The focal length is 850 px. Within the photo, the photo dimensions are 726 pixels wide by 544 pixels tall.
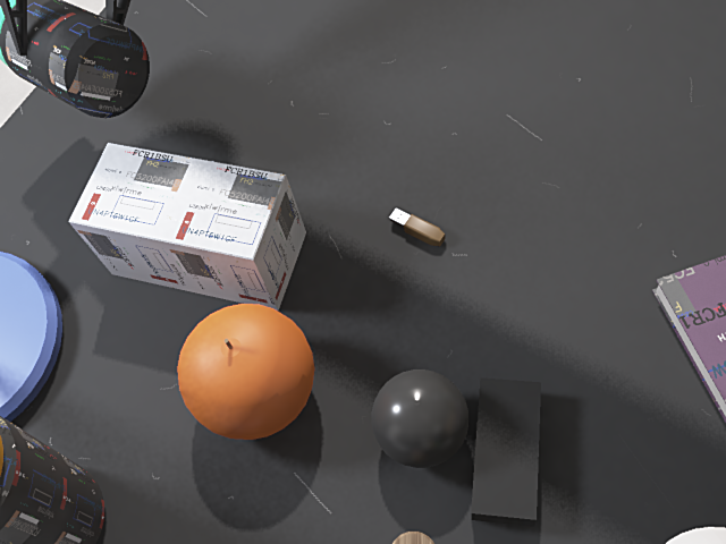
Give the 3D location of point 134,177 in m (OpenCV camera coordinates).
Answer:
(-0.146, -0.061, 0.547)

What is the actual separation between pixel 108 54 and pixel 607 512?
1.340 ft

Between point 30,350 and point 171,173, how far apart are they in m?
0.151

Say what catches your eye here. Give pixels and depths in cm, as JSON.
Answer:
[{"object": "block", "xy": [506, 452], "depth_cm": 49.3}, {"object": "jar", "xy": [78, 58], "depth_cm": 52.3}, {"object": "plug", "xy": [419, 228], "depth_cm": 57.8}, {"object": "box", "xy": [192, 224], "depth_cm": 52.5}]

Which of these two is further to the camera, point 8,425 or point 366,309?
point 366,309

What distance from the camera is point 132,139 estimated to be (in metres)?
0.656

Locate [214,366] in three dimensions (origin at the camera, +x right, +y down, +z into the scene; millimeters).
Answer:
(-83, 53, 480)

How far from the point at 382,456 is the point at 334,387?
0.180ft

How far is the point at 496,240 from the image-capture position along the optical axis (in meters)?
0.579

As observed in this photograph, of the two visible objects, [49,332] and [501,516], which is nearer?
[501,516]

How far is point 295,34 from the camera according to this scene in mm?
686

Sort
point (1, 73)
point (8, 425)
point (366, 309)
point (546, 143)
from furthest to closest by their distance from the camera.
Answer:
1. point (1, 73)
2. point (546, 143)
3. point (366, 309)
4. point (8, 425)

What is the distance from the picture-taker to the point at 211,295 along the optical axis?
58.2 cm

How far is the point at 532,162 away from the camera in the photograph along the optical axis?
1.982 feet

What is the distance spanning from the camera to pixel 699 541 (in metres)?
0.352

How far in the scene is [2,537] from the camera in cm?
42.5

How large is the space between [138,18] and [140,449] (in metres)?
0.371

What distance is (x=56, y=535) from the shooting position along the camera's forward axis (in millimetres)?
466
